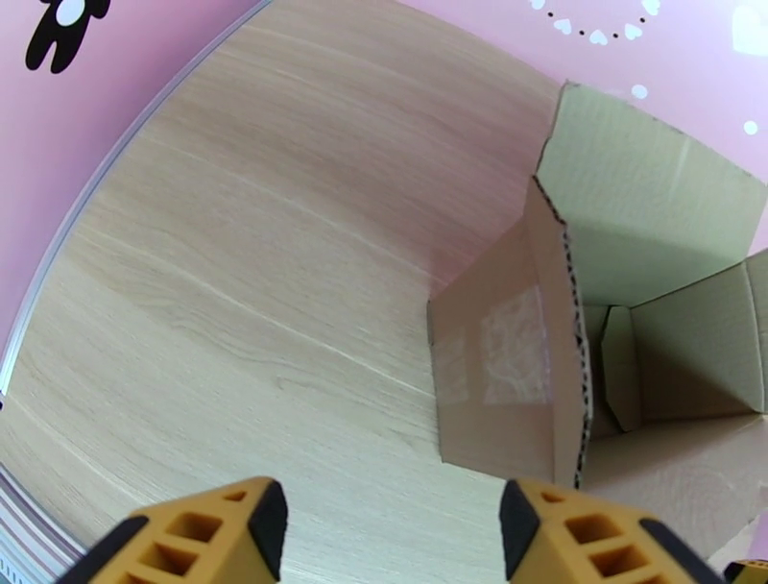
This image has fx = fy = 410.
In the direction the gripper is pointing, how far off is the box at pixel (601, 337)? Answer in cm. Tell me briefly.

Approximately 23.6 cm.

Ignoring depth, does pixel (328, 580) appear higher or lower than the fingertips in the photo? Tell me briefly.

In the photo, pixel (328, 580) appears lower than the fingertips.

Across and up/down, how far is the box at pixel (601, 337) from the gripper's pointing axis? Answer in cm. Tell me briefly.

You'd move 20.6 cm to the right and 11.1 cm down.

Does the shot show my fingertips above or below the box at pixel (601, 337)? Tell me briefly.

In the shot, the fingertips are below the box at pixel (601, 337).

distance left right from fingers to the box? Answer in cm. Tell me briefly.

Something like 20.6 cm to the right.

